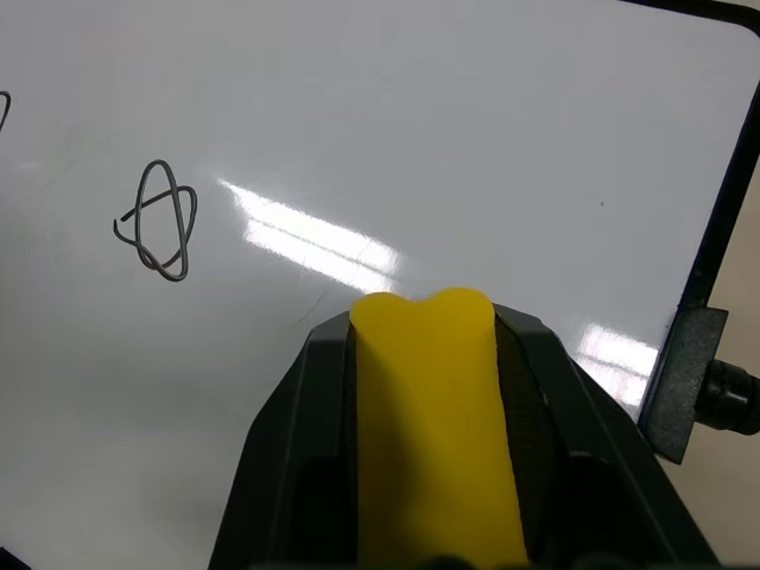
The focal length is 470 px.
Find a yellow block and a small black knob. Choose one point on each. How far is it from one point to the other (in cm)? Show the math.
Yellow block: at (436, 480), depth: about 8.2 cm
Small black knob: at (727, 403), depth: about 9.0 cm
Difference in the image plane: about 5.9 cm
Depth difference = 9.0 - 8.2 = 0.8 cm
Distance = sqrt(difference in the image plane^2 + depth difference^2) = sqrt(5.9^2 + 0.8^2) = 6.0 cm
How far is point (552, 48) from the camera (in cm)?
12.0
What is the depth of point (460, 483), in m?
0.081
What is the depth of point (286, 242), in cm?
12.1
